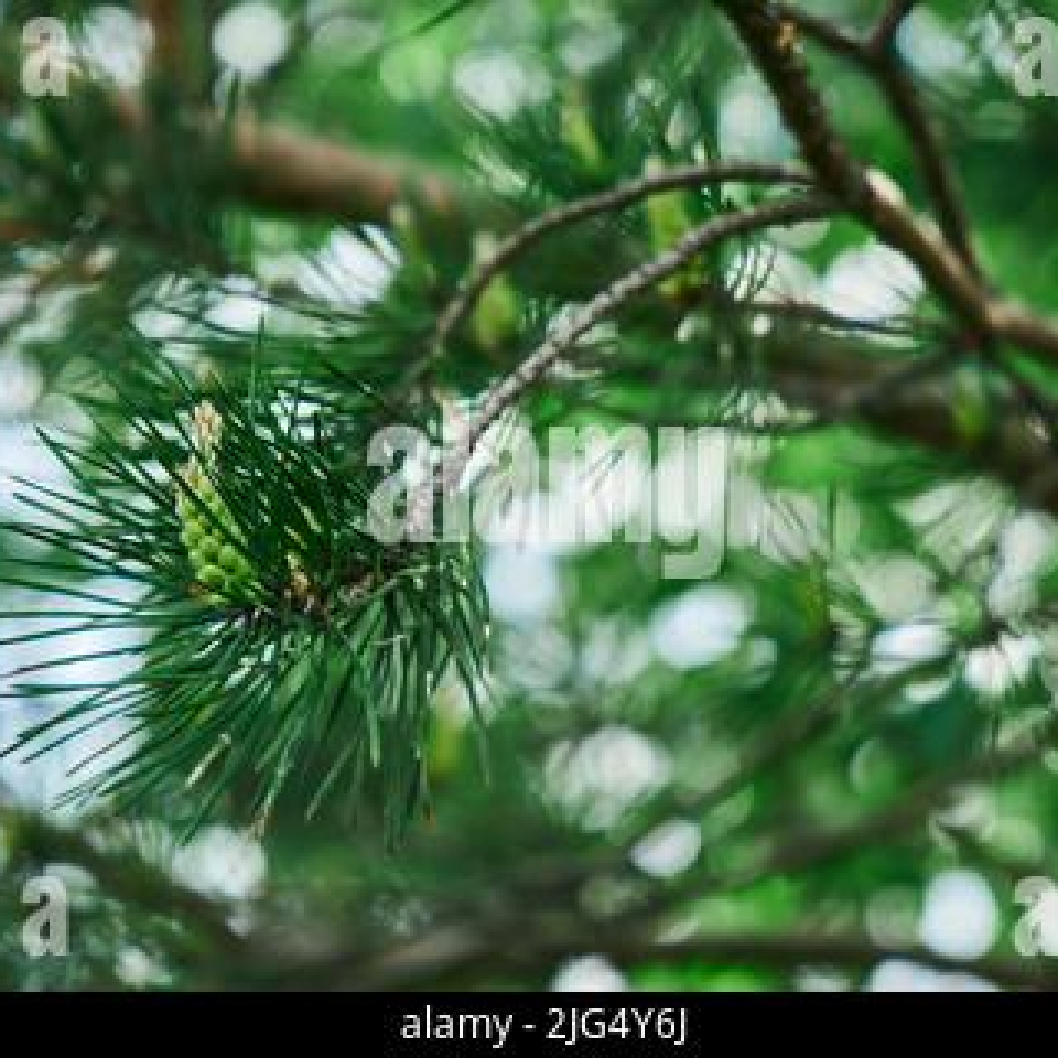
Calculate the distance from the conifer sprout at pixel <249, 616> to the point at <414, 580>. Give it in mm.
approx. 39 millimeters
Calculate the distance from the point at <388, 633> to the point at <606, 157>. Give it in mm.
approx. 278 millimeters
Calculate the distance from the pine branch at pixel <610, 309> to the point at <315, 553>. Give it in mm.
approx. 109 millimeters
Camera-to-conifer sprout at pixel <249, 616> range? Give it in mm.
approx. 657 millimeters
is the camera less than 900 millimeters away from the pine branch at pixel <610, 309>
yes
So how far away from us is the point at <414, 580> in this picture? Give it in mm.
approx. 672 millimeters
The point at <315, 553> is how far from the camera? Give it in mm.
approx. 666 millimeters
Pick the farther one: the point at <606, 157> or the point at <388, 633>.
the point at <606, 157>
